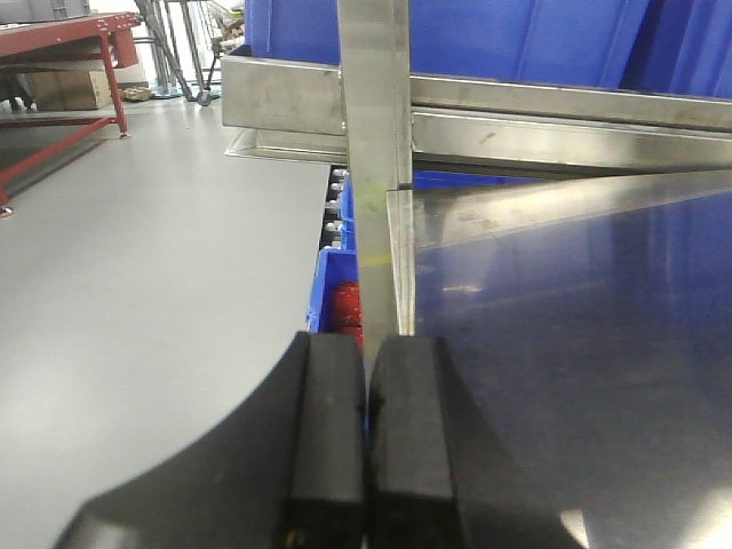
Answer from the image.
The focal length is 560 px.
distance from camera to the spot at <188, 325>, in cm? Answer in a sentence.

Measured from the camera, the spot at <188, 325> is 146.3 cm away.

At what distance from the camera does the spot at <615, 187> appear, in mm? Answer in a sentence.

Looking through the camera, the spot at <615, 187> is about 549 mm away.

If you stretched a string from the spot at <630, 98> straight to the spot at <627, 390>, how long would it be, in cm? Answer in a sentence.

The estimated distance from the spot at <627, 390> to the spot at <630, 98> is 40.5 cm.

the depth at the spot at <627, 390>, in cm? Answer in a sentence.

The spot at <627, 390> sits 29.8 cm from the camera.

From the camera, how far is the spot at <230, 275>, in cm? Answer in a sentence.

Measured from the camera, the spot at <230, 275> is 169.0 cm away.

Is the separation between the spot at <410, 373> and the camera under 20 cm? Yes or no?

Yes.

